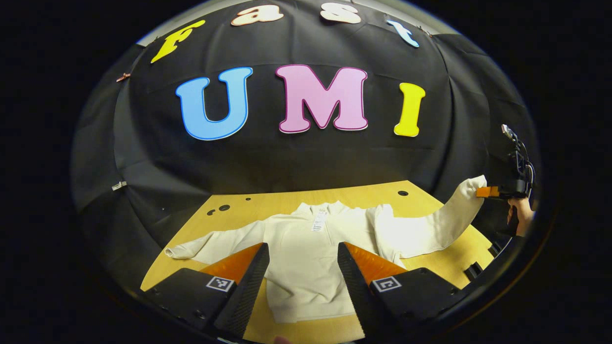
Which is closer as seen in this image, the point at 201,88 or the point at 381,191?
the point at 201,88

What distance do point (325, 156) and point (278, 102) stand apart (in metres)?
0.32

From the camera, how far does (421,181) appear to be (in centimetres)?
80.0

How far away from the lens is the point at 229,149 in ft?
1.97

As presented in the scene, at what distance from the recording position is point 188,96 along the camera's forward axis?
434mm

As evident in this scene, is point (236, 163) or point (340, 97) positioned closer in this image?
point (340, 97)

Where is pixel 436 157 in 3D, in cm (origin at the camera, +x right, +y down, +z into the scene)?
(80.3, -10.6, 72.2)

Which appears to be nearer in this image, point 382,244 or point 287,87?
point 382,244

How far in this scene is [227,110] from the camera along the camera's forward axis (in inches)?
19.95

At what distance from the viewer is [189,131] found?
0.51 metres

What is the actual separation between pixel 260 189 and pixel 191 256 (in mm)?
477

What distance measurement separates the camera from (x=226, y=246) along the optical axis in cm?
40.3

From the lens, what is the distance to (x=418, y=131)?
637mm

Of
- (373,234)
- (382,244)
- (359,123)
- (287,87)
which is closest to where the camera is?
(382,244)

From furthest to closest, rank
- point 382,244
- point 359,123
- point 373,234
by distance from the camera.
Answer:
point 359,123, point 373,234, point 382,244

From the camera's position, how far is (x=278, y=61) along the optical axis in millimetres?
447

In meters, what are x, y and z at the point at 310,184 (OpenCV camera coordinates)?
(0.021, 0.068, 0.740)

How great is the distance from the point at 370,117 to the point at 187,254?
0.89 meters

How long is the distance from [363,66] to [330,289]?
2.759 ft

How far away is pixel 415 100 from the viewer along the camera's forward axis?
1.824ft

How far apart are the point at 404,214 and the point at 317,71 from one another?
2.294ft

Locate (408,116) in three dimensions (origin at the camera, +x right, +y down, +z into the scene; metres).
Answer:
(0.491, -0.303, 0.598)

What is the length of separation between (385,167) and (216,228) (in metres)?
0.81
